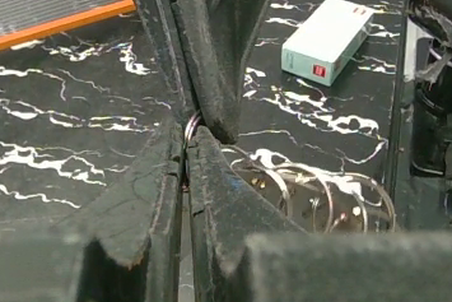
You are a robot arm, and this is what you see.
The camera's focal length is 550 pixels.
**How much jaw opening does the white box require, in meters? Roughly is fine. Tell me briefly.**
It's about 0.06 m across.

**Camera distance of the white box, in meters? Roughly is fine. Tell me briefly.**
Roughly 0.56 m from the viewpoint.

